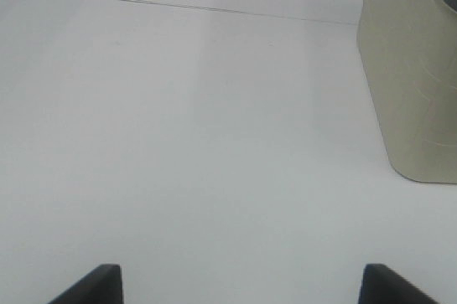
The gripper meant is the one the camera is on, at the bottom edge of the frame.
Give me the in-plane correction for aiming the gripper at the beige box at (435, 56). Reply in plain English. Getting the TCP in line with the beige box takes 0.148 metres right and 0.051 metres up.
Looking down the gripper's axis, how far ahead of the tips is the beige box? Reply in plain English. The approach-axis offset between the TCP and the beige box is 0.221 metres.
